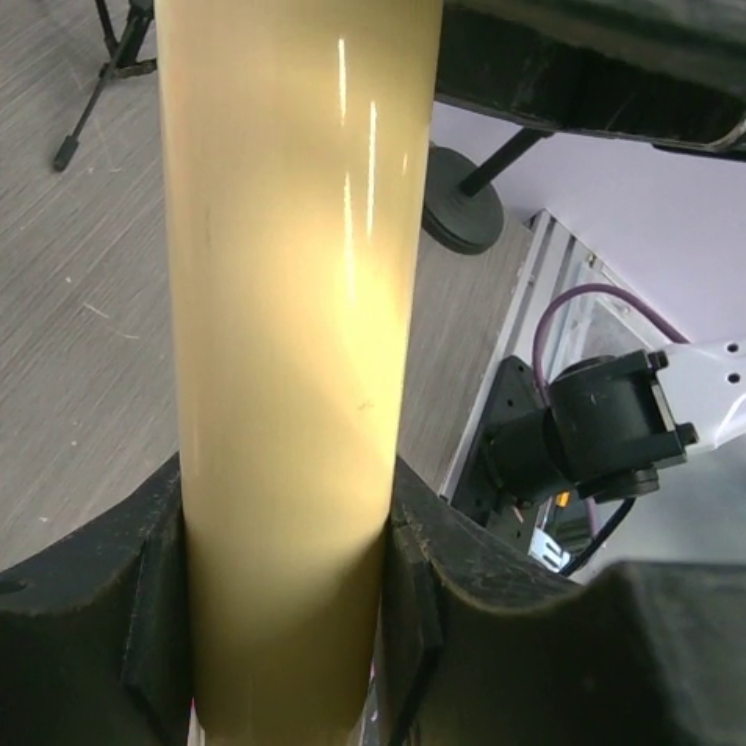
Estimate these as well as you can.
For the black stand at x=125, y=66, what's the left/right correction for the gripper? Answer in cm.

Roughly 11.6 cm to the left for the black stand at x=125, y=66.

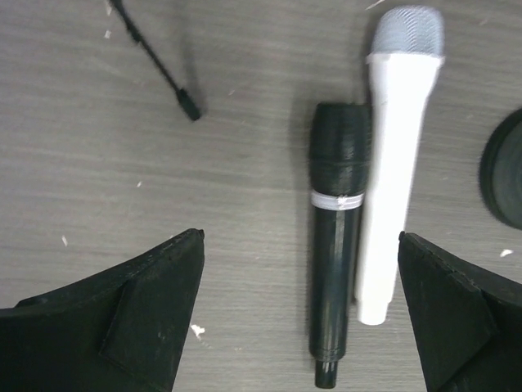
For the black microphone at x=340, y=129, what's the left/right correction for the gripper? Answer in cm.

Roughly 2.6 cm to the right for the black microphone at x=340, y=129.

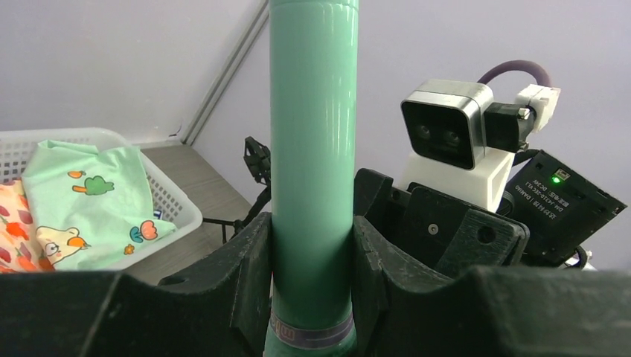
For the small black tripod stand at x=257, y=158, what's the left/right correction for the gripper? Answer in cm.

Roughly 9.0 cm to the left for the small black tripod stand at x=257, y=158.

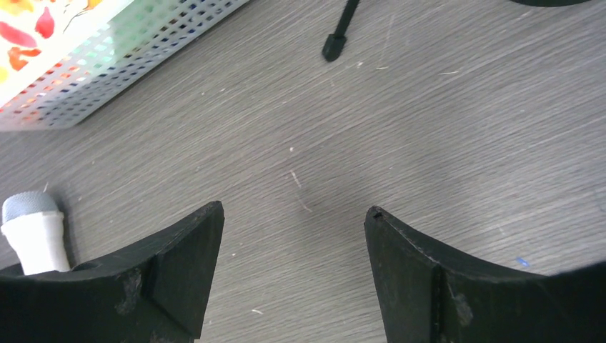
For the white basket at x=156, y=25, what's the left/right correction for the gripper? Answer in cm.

Roughly 11.0 cm to the left for the white basket at x=156, y=25.

